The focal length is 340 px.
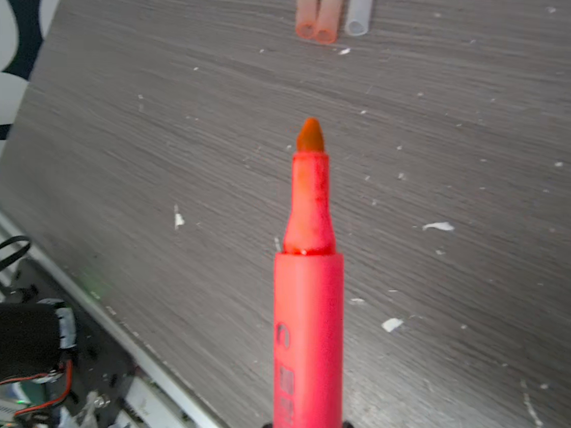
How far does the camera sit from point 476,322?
17.4cm

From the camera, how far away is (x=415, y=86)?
219mm

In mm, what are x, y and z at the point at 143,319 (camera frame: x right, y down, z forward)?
(-119, 85, 293)

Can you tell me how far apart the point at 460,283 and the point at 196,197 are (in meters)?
0.208

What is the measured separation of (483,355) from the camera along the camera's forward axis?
0.556 ft

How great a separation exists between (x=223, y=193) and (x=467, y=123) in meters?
0.178

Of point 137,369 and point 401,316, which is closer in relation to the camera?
point 401,316

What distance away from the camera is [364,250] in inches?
8.37

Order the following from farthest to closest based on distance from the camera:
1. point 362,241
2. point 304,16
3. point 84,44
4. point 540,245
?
point 84,44, point 304,16, point 362,241, point 540,245

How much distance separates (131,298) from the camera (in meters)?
0.304

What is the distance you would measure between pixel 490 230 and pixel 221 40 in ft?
0.844

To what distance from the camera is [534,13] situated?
0.638ft

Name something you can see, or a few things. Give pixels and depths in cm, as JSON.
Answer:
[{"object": "bright pink pen", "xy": [308, 333], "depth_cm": 6.4}]

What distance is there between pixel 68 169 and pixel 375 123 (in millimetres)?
330

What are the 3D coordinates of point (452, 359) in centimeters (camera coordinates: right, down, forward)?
(9.2, 7.5, 17.6)

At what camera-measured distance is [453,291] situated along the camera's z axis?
183 mm

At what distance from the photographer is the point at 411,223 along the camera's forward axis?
0.202 metres

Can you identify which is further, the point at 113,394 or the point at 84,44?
the point at 84,44
